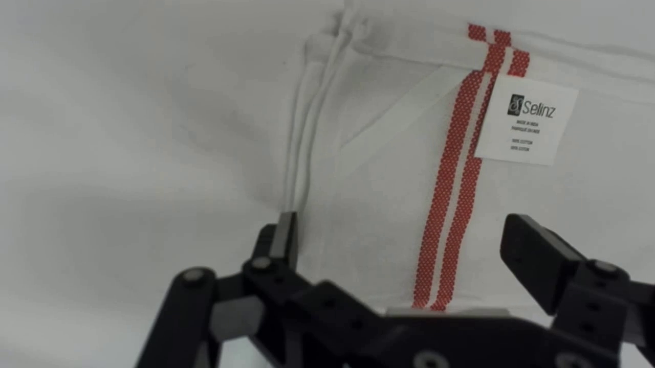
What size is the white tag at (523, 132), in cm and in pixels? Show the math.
Real size ≈ 4.1 cm
Edges: (516, 161), (537, 81)
Size in the image = √((537 - 516)² + (161 - 81)²) = 83 px
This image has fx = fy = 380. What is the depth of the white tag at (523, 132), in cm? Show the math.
Depth = focal length × real size / size in the image = 380 × 4.1 / 83 = 18.8 cm
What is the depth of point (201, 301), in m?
0.098
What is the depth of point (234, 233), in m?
0.165
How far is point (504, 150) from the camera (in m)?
0.194
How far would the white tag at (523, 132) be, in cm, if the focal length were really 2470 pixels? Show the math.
Depth = focal length × real size / size in the image = 2470 × 4.1 / 83 = 122.0 cm
